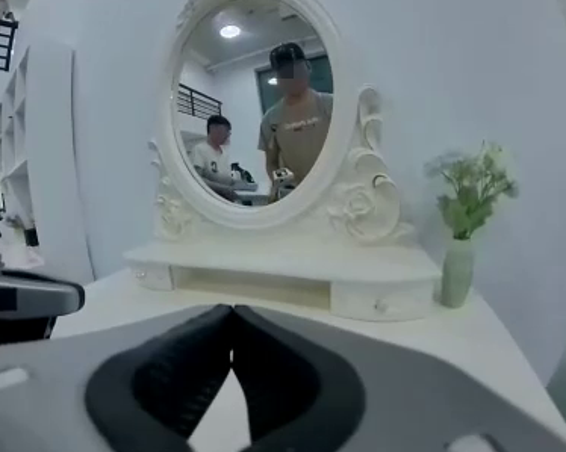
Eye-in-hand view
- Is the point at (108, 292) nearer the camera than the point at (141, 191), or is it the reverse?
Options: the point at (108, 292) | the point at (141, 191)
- the point at (108, 292)
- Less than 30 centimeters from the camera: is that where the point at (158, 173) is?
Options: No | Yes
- No
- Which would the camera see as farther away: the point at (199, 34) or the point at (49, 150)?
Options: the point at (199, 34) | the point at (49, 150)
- the point at (49, 150)
